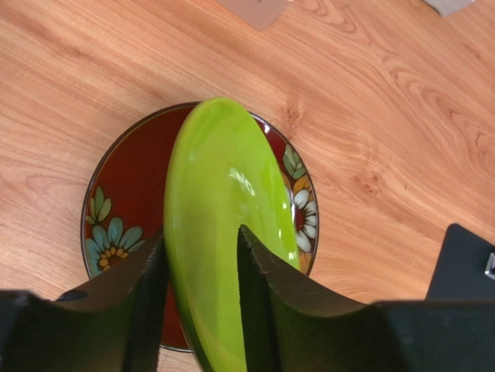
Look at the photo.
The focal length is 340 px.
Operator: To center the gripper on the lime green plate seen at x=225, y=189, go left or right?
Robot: right
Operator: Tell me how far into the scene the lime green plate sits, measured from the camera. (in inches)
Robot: 7.0 inches
